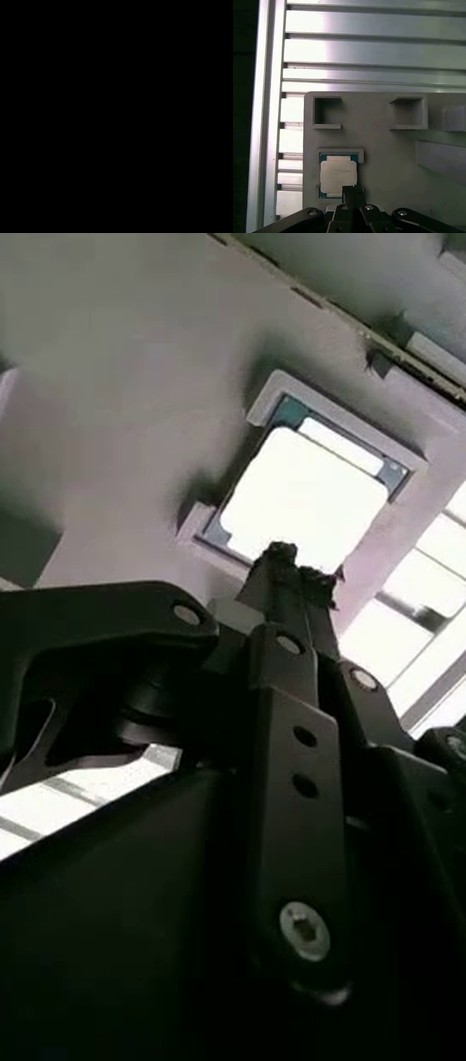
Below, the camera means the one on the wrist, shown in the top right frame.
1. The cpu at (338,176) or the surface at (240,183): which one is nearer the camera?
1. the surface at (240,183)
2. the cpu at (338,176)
2.
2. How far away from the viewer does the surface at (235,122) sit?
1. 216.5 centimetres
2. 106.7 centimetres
2.
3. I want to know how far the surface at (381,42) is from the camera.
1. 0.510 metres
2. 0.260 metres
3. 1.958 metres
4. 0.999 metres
2.
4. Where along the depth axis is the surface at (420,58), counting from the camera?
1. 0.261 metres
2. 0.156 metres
1.
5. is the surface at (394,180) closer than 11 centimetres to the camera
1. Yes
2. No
2.
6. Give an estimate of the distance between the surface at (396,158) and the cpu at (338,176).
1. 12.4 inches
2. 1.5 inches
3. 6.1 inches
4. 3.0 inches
4.
